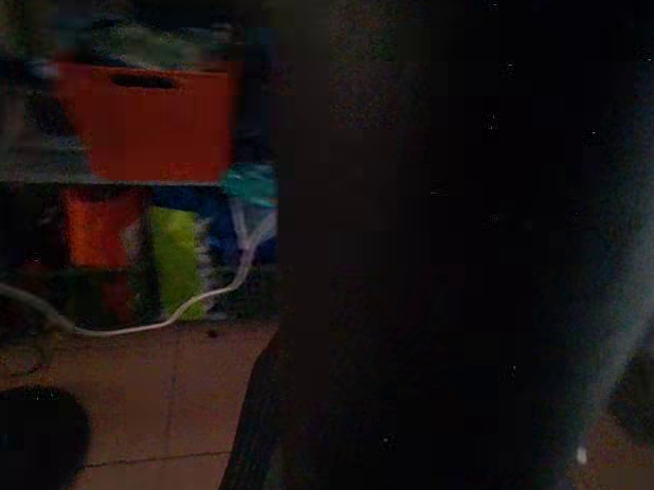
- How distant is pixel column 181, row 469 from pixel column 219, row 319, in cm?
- around 32.8cm
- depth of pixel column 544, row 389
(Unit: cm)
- around 5.0cm
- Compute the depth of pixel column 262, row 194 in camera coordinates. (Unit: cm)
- around 78.1cm
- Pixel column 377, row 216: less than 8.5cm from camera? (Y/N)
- Y
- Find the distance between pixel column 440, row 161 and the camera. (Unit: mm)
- around 43mm
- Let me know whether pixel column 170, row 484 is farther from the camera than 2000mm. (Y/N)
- N
